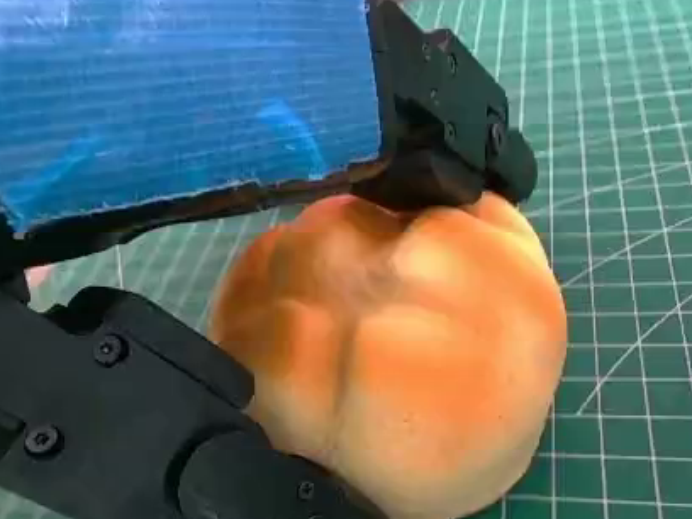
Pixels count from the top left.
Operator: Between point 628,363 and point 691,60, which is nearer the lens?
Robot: point 628,363
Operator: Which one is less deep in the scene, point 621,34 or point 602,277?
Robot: point 602,277
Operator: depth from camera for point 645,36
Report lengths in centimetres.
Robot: 24.3
